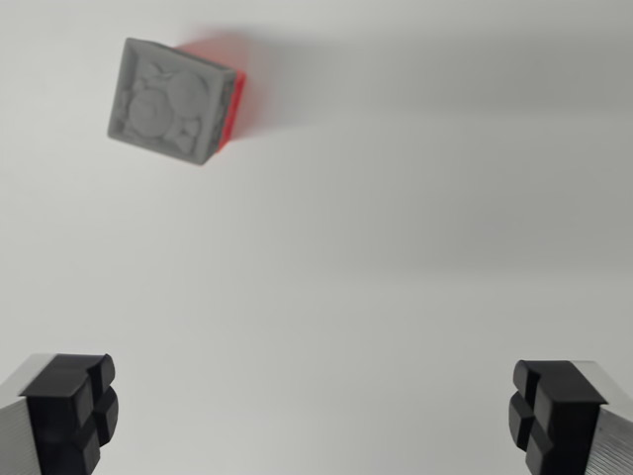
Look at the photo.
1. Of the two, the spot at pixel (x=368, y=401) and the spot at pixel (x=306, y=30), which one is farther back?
the spot at pixel (x=368, y=401)
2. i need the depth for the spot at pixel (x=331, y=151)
15.5 in
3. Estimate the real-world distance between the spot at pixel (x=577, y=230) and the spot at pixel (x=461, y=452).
9.3 in
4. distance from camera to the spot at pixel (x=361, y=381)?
18.0 in
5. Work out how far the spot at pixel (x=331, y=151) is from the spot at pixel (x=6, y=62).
9.7 in
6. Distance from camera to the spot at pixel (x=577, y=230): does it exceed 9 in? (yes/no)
yes
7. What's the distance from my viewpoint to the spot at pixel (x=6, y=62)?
14.4 in
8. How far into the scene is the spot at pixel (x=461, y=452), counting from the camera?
19.1 in
